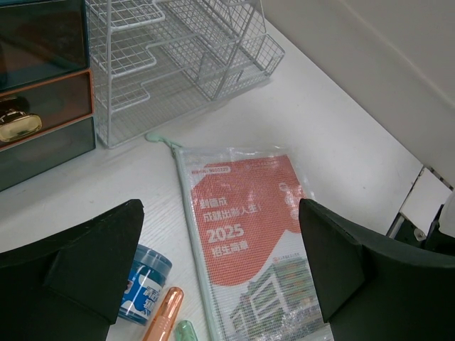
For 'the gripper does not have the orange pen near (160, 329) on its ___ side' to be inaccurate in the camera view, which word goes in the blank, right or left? Left
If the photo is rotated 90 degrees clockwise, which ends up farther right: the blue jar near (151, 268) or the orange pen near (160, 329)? The blue jar
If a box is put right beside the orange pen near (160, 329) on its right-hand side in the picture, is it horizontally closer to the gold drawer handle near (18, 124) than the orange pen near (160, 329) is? No
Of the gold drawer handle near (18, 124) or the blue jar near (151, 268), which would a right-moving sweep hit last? The blue jar
